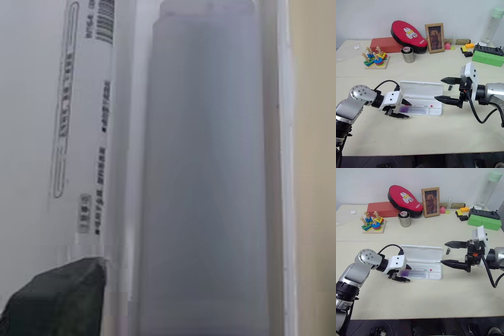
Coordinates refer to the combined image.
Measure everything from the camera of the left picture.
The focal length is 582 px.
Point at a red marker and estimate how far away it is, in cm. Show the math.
Position in the image: (85, 118)
Opposite edges: (59, 83), (112, 85)
Size in pixels = √((112 − 59)² + (85 − 83)²) = 53 px
Physical size ≈ 1.2 cm
Distance = focal length × physical size / size in pixels = 582 × 1.2 / 53 = 13.2 cm
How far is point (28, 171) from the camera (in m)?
0.14
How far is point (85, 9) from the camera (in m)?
0.14
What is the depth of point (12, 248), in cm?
13.3
